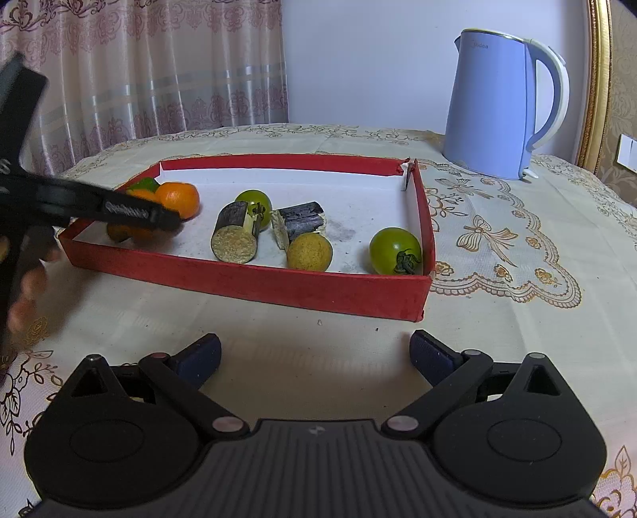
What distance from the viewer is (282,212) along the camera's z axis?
20.6 centimetres

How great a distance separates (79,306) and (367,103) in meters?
1.17

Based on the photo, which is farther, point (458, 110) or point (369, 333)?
point (458, 110)

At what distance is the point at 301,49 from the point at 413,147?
96.8 centimetres

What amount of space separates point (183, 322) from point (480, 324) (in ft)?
0.60

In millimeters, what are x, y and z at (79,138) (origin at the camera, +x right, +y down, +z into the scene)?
(-774, -413, 668)

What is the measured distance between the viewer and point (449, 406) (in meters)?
0.06

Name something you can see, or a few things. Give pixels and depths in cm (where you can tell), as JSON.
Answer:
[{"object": "blue electric kettle", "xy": [498, 108], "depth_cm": 32.4}, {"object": "tray", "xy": [247, 281], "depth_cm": 16.9}, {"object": "cream lace cloth", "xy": [518, 247]}]

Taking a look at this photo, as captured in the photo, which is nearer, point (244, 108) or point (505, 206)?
point (505, 206)

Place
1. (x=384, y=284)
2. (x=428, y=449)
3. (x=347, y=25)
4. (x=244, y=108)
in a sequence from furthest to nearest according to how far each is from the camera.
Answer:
1. (x=244, y=108)
2. (x=347, y=25)
3. (x=384, y=284)
4. (x=428, y=449)

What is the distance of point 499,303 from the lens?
0.574 ft

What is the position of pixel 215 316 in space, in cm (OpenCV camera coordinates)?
(-6.3, 3.2, 17.4)

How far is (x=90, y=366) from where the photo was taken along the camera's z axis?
6.9 cm

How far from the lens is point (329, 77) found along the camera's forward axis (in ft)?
3.50

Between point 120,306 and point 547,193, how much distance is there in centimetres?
52.6

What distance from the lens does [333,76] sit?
3.462 ft

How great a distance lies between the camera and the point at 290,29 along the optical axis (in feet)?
3.31

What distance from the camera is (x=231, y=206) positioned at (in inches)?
8.38
